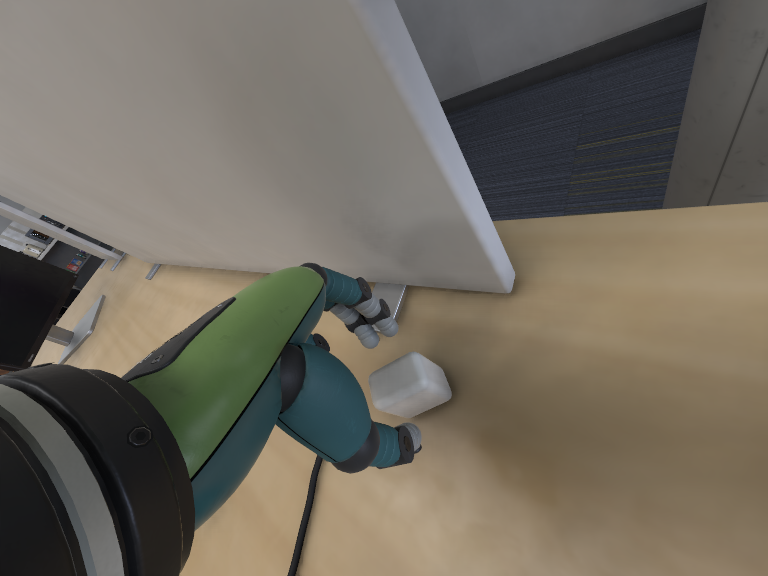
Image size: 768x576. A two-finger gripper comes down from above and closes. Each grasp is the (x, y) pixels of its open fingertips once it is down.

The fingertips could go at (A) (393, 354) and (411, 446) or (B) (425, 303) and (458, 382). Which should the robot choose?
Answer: A

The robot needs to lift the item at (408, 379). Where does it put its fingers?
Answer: [[401, 348], [437, 438]]

